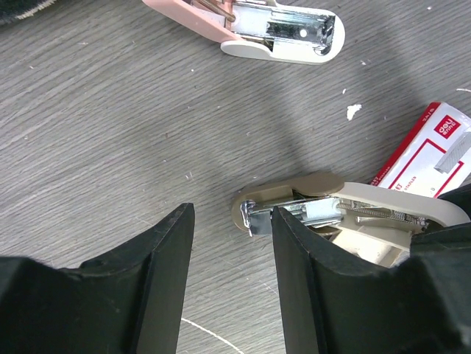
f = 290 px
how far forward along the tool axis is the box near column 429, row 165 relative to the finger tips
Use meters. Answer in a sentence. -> The axial distance from the jaws to the box near column 429, row 165 is 0.027 meters.
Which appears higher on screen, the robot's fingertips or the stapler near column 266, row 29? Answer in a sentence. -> In the camera image, the stapler near column 266, row 29 appears higher than the robot's fingertips.
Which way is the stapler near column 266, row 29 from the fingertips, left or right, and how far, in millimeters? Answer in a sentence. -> Measured sideways from the fingers, the position of the stapler near column 266, row 29 is 17 millimeters to the right.
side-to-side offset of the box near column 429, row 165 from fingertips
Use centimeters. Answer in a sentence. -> For the fingers to line up with the box near column 429, row 165, the hand should shift 11.2 centimeters to the right.
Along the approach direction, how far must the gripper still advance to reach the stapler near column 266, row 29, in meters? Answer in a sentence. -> In the pointing direction, the distance still to close between the jaws and the stapler near column 266, row 29 is 0.070 meters.
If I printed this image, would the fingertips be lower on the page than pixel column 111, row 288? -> No.
